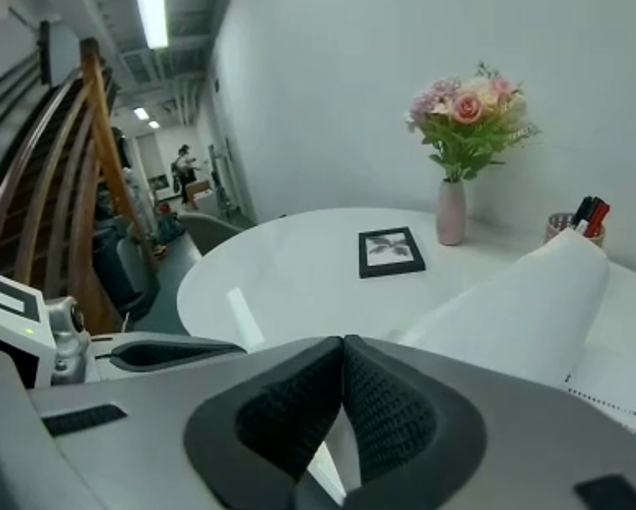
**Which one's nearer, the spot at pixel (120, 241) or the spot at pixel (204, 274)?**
spot at pixel (204, 274)

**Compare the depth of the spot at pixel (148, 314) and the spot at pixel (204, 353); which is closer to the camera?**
spot at pixel (204, 353)

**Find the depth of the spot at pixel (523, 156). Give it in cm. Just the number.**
36

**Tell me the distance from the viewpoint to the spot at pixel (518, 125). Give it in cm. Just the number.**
26

